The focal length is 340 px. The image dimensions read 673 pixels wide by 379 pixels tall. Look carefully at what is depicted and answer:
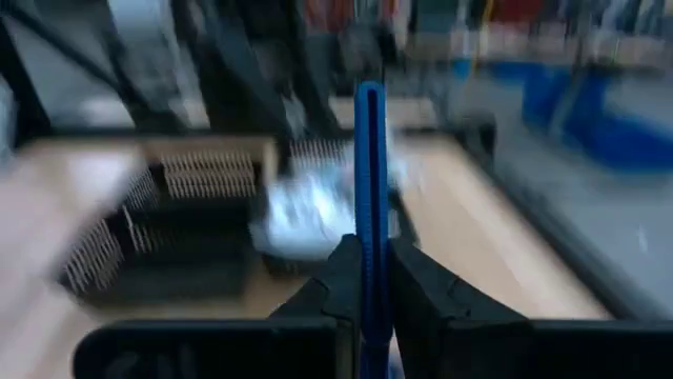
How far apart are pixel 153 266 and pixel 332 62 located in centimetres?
28.2

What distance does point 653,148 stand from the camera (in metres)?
2.345

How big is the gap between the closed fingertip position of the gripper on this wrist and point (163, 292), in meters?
0.241

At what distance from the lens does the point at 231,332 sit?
3.4 cm

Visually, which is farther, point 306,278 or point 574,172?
point 574,172

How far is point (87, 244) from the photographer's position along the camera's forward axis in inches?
12.07

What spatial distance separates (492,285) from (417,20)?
6.424 feet

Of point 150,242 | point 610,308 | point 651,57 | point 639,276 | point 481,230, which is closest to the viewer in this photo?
point 610,308

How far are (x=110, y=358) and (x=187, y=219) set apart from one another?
361mm

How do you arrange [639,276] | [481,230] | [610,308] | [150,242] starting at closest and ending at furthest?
[610,308] → [150,242] → [481,230] → [639,276]

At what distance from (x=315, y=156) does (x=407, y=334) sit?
0.439 m

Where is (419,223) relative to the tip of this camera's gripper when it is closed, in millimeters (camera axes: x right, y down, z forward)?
(93, 24, 325)

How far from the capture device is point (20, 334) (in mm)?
282

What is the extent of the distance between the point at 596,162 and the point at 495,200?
104.56 inches

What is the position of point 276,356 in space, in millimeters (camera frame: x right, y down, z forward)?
(-6, 17, 35)

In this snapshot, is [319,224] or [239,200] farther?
[239,200]

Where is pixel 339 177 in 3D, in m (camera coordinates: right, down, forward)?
(0.001, -0.016, 0.414)

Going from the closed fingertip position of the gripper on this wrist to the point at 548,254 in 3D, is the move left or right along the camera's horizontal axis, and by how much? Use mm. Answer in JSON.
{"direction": "right", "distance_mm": 235}

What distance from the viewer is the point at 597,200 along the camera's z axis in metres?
2.061

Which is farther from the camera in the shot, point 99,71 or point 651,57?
point 651,57

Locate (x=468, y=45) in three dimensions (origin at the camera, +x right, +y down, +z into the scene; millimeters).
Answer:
(805, -896, 2080)

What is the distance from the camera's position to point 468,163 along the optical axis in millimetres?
582

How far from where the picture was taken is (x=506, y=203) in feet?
1.580

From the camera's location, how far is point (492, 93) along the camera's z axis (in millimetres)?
3850

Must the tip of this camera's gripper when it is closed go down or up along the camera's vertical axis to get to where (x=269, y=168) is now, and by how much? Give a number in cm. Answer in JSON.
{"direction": "up", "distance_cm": 4.7}

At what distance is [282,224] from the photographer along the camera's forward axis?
1.046 ft

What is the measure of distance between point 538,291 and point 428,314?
0.349 metres
